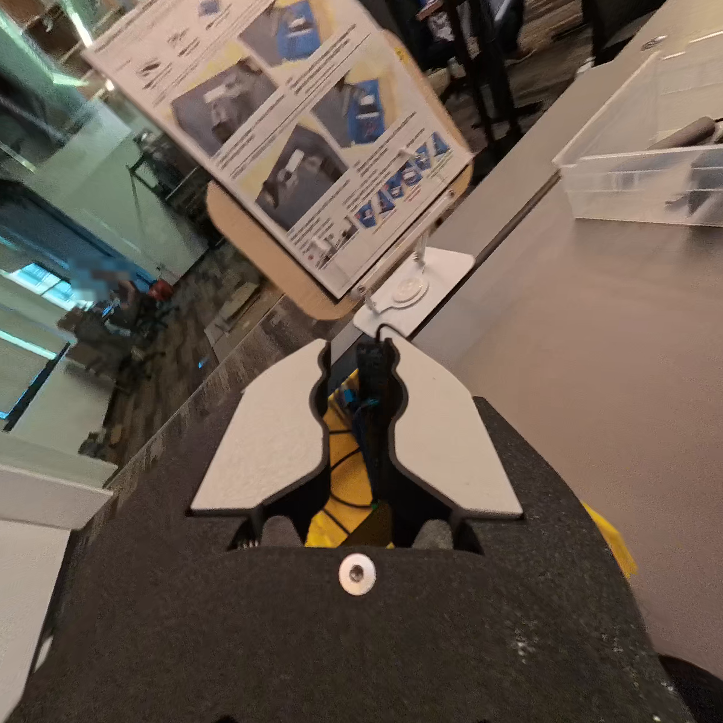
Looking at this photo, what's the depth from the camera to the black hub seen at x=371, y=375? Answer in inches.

14.3 inches

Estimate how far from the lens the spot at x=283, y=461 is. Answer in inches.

2.8 inches

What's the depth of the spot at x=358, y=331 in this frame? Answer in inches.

24.3 inches

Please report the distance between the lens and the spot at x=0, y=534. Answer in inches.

85.6 inches

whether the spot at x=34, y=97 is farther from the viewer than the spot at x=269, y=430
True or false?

True

